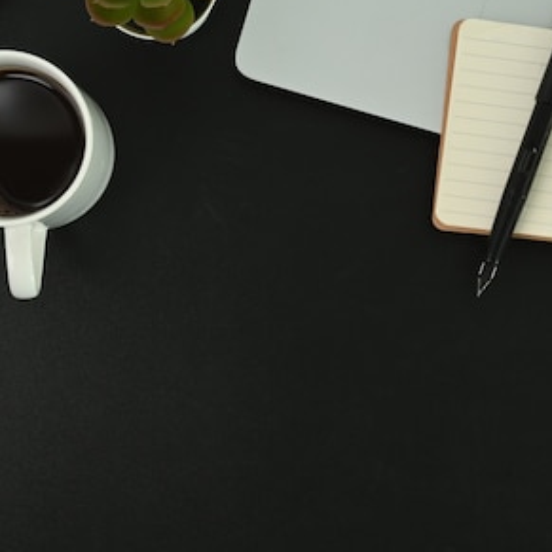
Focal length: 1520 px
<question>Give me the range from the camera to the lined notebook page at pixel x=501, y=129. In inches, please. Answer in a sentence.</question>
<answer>Seen from the camera, the lined notebook page at pixel x=501, y=129 lies at a depth of 30.2 inches.</answer>
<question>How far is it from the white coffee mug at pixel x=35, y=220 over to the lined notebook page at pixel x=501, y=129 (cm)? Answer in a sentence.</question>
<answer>distance from the white coffee mug at pixel x=35, y=220 to the lined notebook page at pixel x=501, y=129 is roughly 23.5 centimetres</answer>
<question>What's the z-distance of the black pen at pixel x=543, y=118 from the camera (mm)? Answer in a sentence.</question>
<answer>The depth of the black pen at pixel x=543, y=118 is 755 millimetres.</answer>
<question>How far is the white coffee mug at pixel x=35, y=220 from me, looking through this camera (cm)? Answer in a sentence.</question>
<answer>Relative to the camera, the white coffee mug at pixel x=35, y=220 sits at a depth of 71.3 centimetres.</answer>
